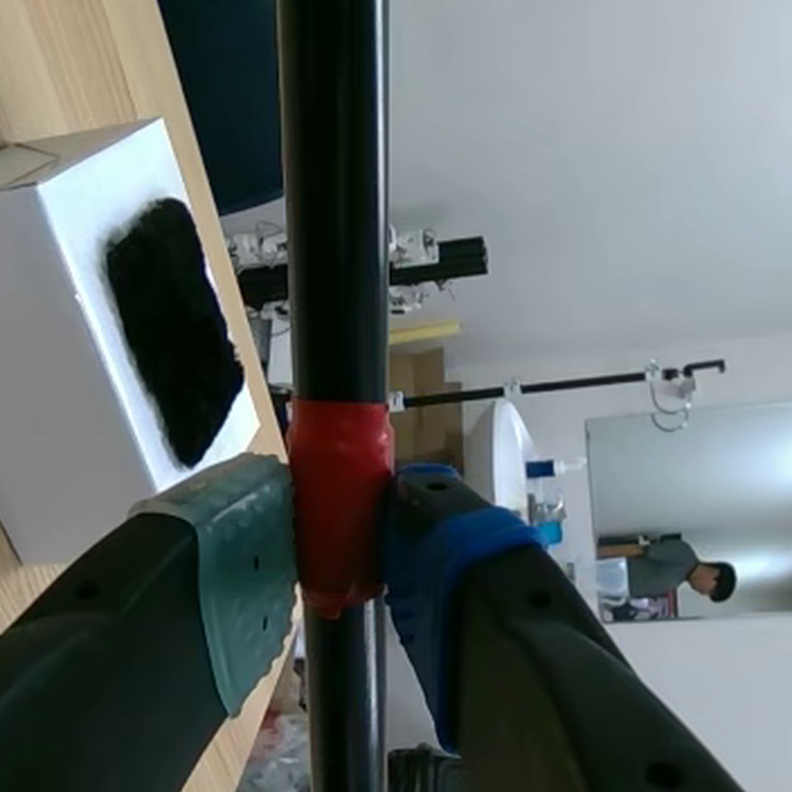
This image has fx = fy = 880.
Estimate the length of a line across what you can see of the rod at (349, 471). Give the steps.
Physical span ≈ 1.4 cm
Opposite edges: (291, 472), (392, 471)
Span in pixels = sqrt((392 - 291)^2 + (472 - 471)^2) = 101 px
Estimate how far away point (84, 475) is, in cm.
34.2
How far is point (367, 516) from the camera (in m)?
0.12
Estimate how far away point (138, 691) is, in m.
0.09
